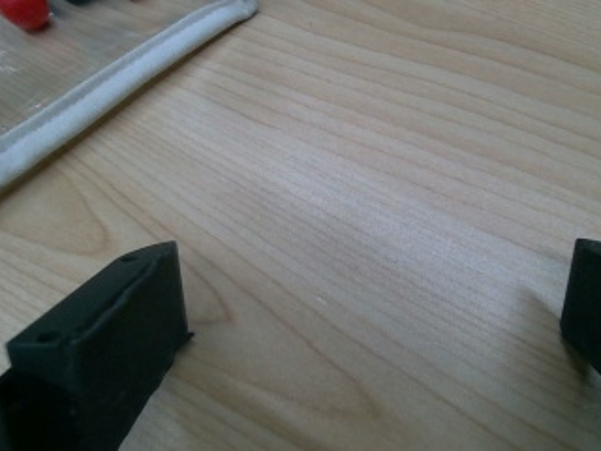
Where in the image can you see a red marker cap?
[23,12]

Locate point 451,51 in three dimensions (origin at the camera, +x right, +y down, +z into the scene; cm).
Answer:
(5.3, -6.0, 13.7)

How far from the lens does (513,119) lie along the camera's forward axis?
0.398 ft

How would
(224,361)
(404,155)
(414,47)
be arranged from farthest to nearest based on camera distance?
1. (414,47)
2. (404,155)
3. (224,361)

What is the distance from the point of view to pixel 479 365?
8.9 centimetres

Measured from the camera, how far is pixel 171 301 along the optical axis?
0.08 metres

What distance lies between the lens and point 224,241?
109 mm

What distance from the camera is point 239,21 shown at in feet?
0.50

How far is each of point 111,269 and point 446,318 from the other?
7.2cm

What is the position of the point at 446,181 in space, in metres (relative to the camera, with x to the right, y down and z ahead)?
(0.041, -0.013, 0.112)

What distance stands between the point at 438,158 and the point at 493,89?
0.116 feet

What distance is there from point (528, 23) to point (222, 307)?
145 mm

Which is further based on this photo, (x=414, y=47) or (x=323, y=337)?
(x=414, y=47)

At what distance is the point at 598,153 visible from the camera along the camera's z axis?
0.371 feet

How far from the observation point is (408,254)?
0.10 metres

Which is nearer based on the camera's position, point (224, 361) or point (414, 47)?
point (224, 361)

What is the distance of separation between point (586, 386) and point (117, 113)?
0.486 feet

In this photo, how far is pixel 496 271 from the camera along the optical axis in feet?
0.32
